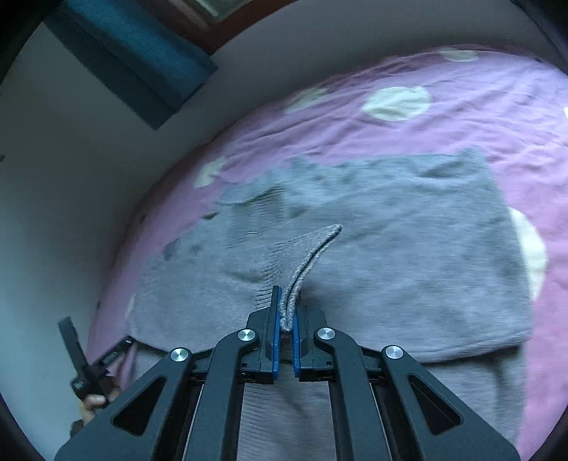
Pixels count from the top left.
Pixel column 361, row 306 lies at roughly 5in from the camera.
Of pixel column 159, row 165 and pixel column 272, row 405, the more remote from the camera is pixel column 159, row 165.
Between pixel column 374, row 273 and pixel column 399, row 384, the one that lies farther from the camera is pixel column 374, row 273.
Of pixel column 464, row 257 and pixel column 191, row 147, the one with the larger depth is pixel column 191, row 147.
